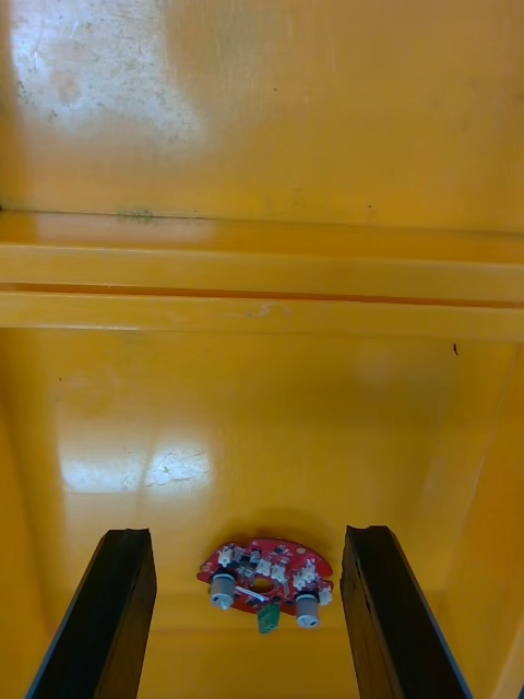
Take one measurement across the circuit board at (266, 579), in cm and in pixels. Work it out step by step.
Physical size ≈ 8.6 cm
Edges: (215, 551), (319, 609)
Size in the image = √((319 − 215)² + (609 − 551)²) = 119 px
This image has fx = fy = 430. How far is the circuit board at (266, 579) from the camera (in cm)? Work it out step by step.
Depth = focal length × physical size ÷ size in the image = 430 × 8.6 ÷ 119 = 31.1 cm
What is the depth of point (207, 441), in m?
0.265
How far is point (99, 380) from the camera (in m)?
0.247
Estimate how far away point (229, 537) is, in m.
0.295
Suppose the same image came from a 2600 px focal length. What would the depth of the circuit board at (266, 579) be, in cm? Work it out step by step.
Depth = focal length × physical size ÷ size in the image = 2600 × 8.6 ÷ 119 = 187.9 cm
